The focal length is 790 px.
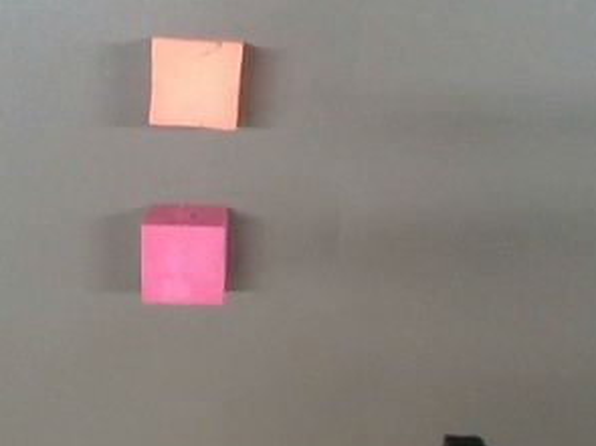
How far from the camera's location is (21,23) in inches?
22.25

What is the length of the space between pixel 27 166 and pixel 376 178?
27.0cm

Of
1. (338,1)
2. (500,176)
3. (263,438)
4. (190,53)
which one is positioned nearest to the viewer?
(190,53)

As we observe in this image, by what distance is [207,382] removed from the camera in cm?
64.7

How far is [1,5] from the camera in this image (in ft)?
1.84

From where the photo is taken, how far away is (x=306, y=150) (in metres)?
0.60

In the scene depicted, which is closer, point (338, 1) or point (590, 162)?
point (338, 1)

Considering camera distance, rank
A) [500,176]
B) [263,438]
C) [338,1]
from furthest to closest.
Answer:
[263,438] → [500,176] → [338,1]

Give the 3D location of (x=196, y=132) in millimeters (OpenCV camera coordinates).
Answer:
(-78, -70, 595)

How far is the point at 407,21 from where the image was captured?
584mm

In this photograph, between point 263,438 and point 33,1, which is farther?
point 263,438

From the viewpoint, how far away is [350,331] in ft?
2.11

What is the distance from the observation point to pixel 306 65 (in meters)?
0.59

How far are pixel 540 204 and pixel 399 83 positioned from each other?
149 mm

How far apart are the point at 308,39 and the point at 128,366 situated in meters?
0.30

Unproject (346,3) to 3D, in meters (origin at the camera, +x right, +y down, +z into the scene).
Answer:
(0.036, -0.164, 0.578)

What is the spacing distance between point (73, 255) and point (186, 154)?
12.1cm

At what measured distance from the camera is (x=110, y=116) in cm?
58.7

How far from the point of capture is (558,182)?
0.62 meters

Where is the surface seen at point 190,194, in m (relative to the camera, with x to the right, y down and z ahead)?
(-0.084, -0.023, 0.607)

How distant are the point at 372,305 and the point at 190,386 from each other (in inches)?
6.42

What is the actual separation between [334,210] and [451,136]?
10.7 centimetres
